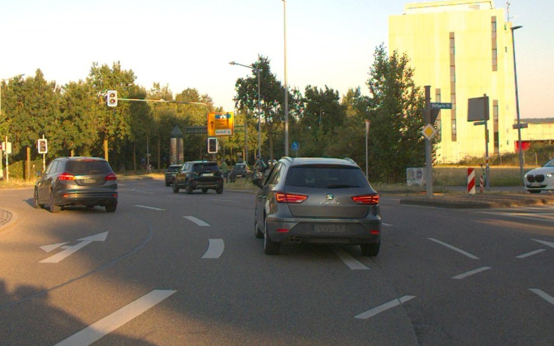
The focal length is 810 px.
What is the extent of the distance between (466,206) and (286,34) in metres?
20.7

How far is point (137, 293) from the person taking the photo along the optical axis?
28.3 ft

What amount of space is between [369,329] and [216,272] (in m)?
3.45

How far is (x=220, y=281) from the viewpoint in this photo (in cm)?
940

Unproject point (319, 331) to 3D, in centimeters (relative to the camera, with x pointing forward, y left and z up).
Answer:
(697, -36, -128)

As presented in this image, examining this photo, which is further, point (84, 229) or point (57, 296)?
point (84, 229)

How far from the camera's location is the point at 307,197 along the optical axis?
11.3 m

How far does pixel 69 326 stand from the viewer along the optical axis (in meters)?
6.99

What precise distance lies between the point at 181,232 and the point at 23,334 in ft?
30.4

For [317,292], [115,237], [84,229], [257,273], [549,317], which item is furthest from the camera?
[84,229]

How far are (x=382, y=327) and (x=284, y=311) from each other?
3.40ft

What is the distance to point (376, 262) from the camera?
11380mm

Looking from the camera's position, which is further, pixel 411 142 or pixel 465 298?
pixel 411 142

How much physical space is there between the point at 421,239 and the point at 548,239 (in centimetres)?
227

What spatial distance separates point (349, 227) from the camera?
36.5 ft

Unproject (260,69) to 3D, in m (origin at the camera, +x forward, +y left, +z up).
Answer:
(76.75, 1.63, 9.36)

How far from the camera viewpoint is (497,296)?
875 centimetres

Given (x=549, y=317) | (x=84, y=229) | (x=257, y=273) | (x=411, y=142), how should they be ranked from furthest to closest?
(x=411, y=142)
(x=84, y=229)
(x=257, y=273)
(x=549, y=317)

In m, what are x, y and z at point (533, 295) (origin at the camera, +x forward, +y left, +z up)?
(8.86, -2.71, -1.23)

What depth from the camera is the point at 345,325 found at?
7129mm

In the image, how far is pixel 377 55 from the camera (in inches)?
1888

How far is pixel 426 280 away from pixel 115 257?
4.52 m

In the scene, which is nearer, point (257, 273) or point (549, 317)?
point (549, 317)
